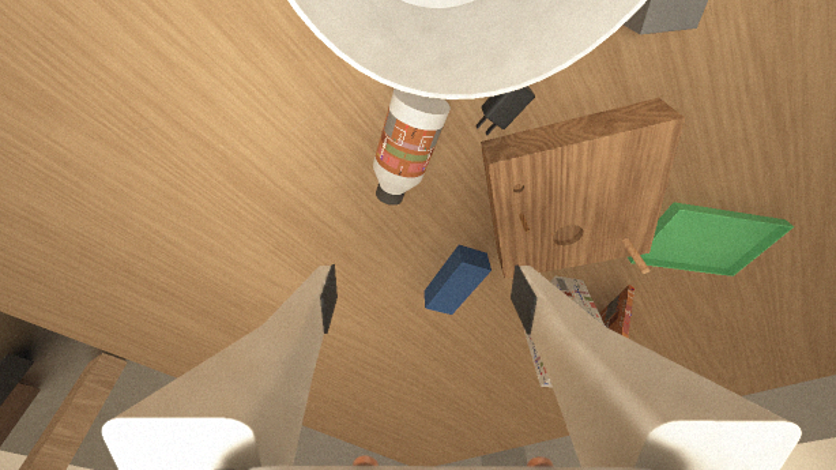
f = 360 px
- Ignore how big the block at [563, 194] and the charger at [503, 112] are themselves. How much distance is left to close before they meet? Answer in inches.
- 0.5 inches
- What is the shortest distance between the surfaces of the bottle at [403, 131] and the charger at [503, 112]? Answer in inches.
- 1.4 inches
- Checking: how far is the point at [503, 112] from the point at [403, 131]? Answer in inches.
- 3.7 inches
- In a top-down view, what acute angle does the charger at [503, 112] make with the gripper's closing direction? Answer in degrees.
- 56 degrees
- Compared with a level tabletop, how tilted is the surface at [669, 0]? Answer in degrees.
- 0 degrees
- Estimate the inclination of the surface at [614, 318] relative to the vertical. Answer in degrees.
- 34 degrees
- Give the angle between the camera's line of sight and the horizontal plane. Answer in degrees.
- 46 degrees
